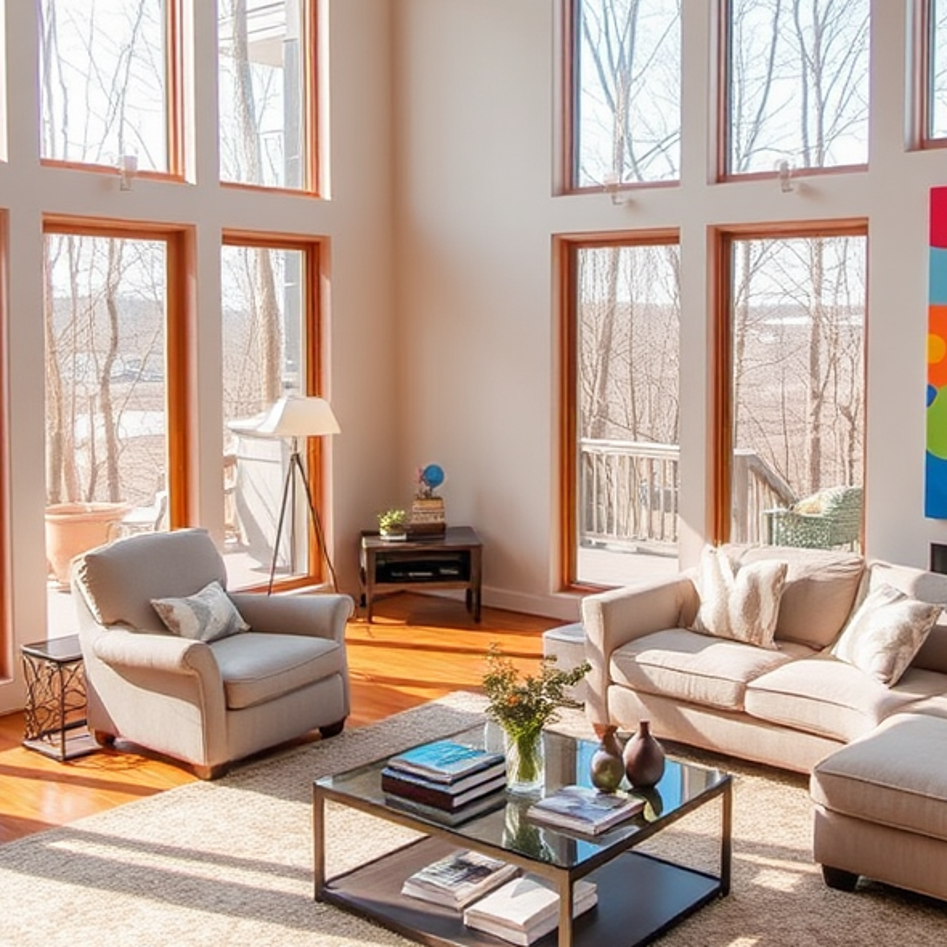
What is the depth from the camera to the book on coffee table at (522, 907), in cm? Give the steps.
Edges: (489, 935), (588, 878)
Physical size across the view ≈ 32.7 cm
Size in pixels = √((588 - 489)² + (935 - 878)²) = 114 px
Focal length ≈ 1320 px
Depth = focal length × physical size / size in pixels = 1320 × 32.7 / 114 = 378.6 cm
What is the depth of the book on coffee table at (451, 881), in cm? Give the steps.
Edges: (401, 892), (517, 871)
Physical size across the view ≈ 35.1 cm
Size in pixels = √((517 - 401)² + (892 - 871)²) = 118 px
Depth = focal length × physical size / size in pixels = 1320 × 35.1 / 118 = 392.6 cm
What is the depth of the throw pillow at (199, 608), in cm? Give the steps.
Edges: (150, 601), (248, 629)
Physical size across the view ≈ 42.9 cm
Size in pixels = √((248 - 150)² + (629 - 601)²) = 102 px
Depth = focal length × physical size / size in pixels = 1320 × 42.9 / 102 = 555.2 cm
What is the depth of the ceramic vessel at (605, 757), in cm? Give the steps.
Edges: (612, 723), (605, 793)
Physical size across the view ≈ 21.2 cm
Size in pixels = √((612 - 605)² + (793 - 723)²) = 70 px
Depth = focal length × physical size / size in pixels = 1320 × 21.2 / 70 = 399.8 cm
